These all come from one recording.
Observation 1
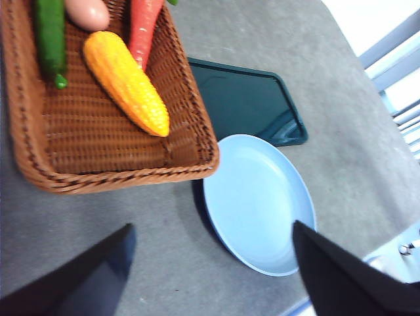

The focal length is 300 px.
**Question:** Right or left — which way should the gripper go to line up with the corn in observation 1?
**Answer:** left

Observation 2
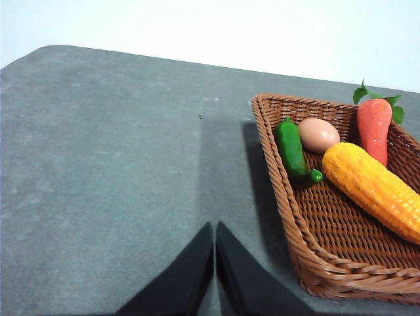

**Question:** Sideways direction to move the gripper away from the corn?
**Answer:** left

